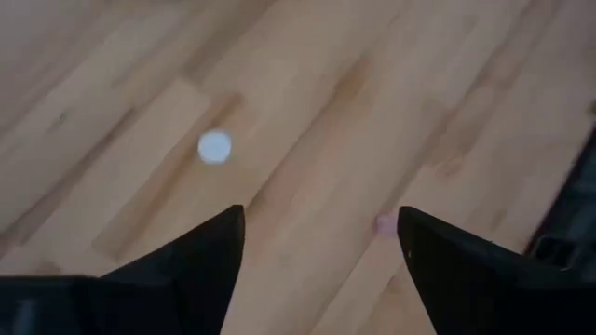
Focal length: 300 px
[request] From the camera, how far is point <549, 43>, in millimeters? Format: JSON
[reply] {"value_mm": 426}
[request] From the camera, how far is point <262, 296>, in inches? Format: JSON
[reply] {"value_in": 12.2}
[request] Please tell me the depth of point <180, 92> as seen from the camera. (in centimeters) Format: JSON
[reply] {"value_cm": 29.7}
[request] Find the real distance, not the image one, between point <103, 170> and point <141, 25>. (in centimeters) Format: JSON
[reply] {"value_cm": 14.4}
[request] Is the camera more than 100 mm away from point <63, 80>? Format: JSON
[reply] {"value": true}
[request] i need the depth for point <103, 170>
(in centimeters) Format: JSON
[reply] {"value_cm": 27.8}
